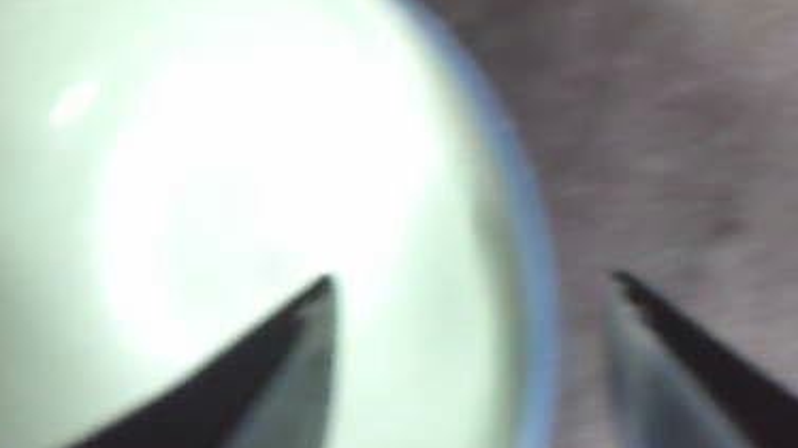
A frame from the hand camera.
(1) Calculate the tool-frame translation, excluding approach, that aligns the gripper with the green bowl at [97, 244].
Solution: 7.8 centimeters left and 2.6 centimeters down
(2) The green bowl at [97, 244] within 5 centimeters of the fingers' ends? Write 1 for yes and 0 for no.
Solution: 0
